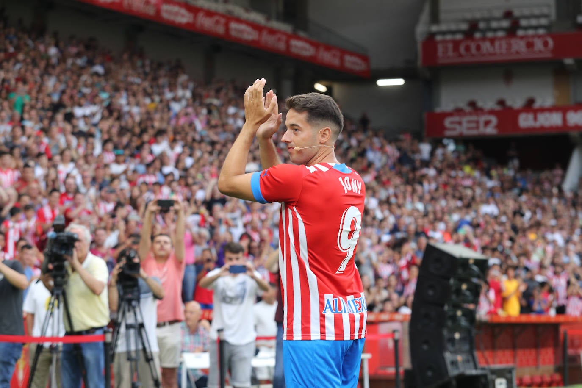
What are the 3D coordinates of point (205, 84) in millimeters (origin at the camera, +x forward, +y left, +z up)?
(47937, 2721, 3460)

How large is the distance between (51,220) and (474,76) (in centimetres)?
4340

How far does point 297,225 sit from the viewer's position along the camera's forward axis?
306 inches

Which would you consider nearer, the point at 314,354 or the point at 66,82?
the point at 314,354

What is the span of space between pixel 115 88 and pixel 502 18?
1125 inches

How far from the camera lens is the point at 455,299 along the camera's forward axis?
19.0 metres

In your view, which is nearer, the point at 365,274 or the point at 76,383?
the point at 76,383

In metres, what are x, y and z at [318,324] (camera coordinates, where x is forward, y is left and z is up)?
(7.65, -0.14, -0.66)

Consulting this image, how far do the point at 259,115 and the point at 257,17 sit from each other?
149ft

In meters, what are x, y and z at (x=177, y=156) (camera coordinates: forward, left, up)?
(32.34, 2.43, 0.79)

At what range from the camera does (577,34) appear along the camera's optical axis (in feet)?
192

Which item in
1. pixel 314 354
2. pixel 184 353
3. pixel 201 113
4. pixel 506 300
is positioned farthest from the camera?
pixel 201 113

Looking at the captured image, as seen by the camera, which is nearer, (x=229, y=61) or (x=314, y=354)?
(x=314, y=354)

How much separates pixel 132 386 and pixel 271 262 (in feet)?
8.81

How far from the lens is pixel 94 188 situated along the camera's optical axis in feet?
83.4

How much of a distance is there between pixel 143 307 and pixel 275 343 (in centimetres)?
554

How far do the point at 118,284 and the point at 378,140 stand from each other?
37958 mm

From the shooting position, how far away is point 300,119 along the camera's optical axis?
7.97 m

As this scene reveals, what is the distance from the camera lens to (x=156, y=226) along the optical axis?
20187 mm

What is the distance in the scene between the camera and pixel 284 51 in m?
54.1

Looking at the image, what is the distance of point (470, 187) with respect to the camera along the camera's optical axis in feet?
167

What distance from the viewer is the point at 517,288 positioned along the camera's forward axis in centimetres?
3059

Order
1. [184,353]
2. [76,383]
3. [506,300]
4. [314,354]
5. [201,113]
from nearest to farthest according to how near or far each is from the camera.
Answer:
1. [314,354]
2. [76,383]
3. [184,353]
4. [506,300]
5. [201,113]
